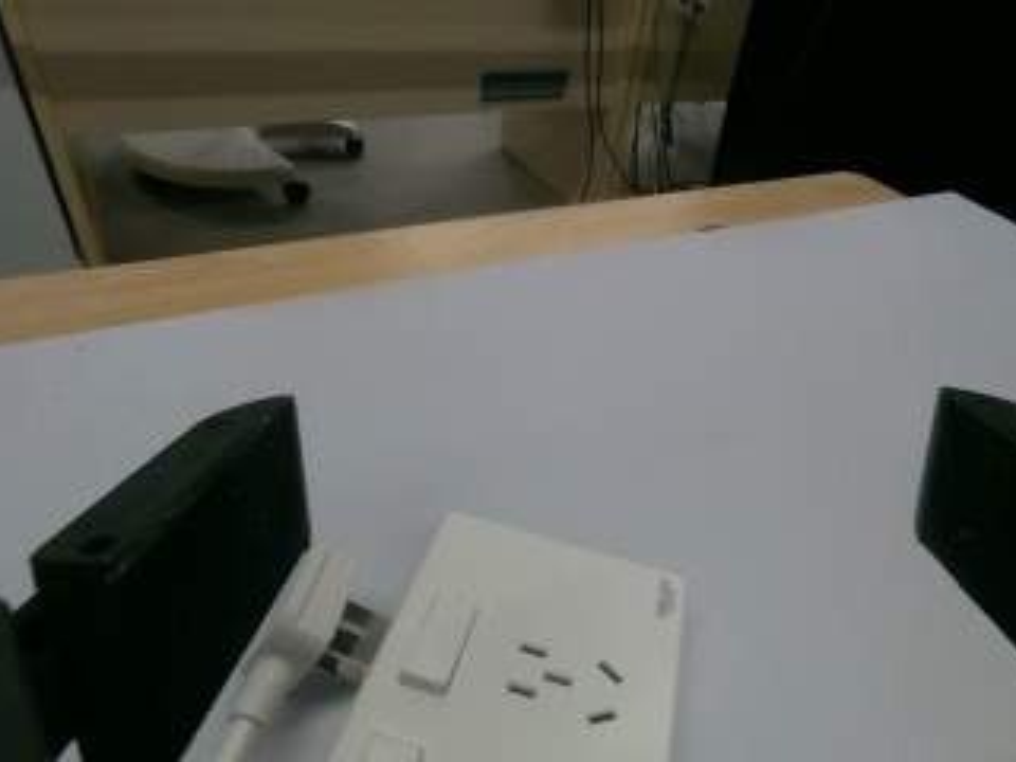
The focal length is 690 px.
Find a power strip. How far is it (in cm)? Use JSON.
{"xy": [528, 661], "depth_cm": 19.9}
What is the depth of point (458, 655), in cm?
19.5
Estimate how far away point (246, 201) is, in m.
1.719
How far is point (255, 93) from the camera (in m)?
1.282
